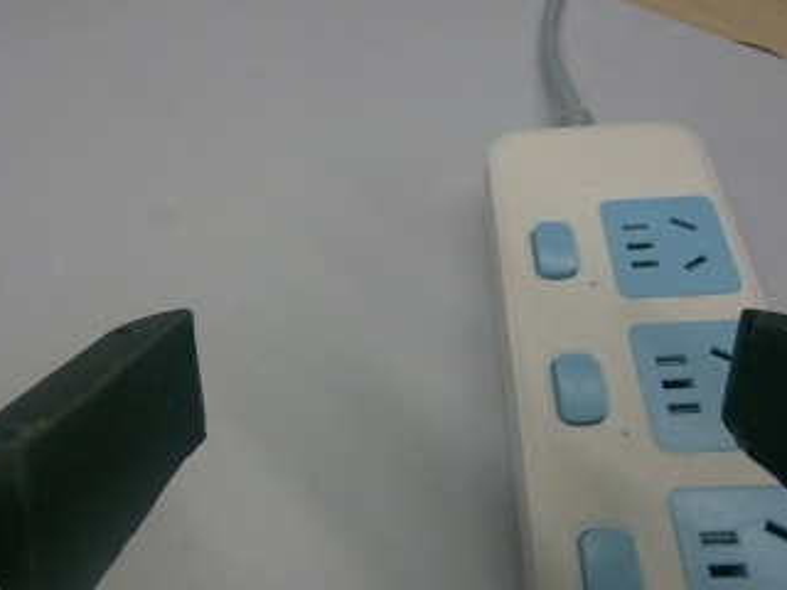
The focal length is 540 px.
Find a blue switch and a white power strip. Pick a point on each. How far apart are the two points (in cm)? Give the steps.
Blue switch: pixel (557, 256), depth ≈ 15.4 cm
White power strip: pixel (652, 510), depth ≈ 12.1 cm
Offset across the image ≈ 6.1 cm
Depth offset = 15.4 − 12.1 = 3.3 cm
Straight-line distance = √(offset across the image² + depth offset²) = √(6.1² + 3.3²) = 6.9 cm
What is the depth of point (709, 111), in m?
0.22
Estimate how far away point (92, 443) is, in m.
0.06
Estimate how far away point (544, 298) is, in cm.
15.0
